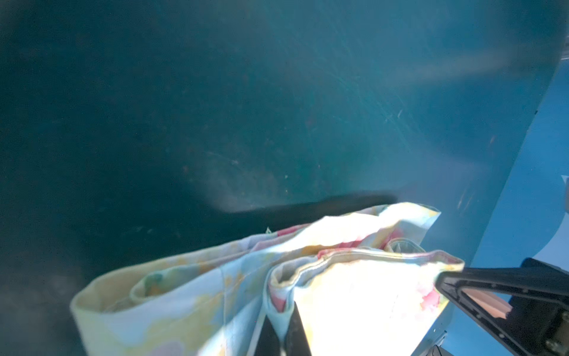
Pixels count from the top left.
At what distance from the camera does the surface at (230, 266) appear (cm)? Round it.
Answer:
Somewhere near 9 centimetres.
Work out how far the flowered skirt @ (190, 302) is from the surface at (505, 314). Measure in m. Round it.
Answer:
approx 0.21 metres
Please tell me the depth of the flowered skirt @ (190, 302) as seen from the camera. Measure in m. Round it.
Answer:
0.08 metres.
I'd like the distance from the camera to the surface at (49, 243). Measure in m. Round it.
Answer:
0.06 metres from the camera.
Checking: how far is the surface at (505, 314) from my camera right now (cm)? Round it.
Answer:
It's about 14 centimetres away.
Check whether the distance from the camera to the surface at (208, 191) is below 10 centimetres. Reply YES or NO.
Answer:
YES
